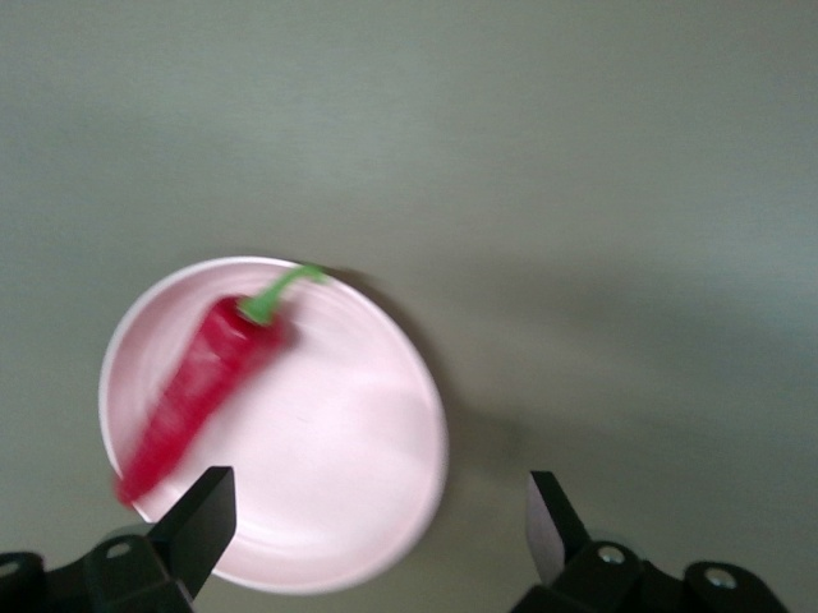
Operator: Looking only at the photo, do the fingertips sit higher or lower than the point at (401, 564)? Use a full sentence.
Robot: In the photo, the fingertips appear higher than the point at (401, 564).
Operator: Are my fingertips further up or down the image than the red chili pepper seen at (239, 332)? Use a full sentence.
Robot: The fingertips are further down in the image.
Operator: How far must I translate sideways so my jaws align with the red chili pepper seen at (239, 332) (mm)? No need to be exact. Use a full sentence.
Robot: Lining my fingers up with the red chili pepper seen at (239, 332) takes a sideways move of 79 millimeters to the left.
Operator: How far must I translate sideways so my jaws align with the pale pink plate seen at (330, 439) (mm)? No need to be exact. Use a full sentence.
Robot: Lining my fingers up with the pale pink plate seen at (330, 439) takes a sideways move of 38 millimeters to the left.
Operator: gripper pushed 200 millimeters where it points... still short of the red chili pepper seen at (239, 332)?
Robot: no
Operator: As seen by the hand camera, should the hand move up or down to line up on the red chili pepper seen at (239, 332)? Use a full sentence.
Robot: To aim directly at the red chili pepper seen at (239, 332), the end effector must shift, in its own camera frame, up.
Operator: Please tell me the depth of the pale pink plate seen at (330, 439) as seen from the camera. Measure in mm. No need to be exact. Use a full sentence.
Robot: The distance from the camera to the pale pink plate seen at (330, 439) comes out to 289 millimeters.
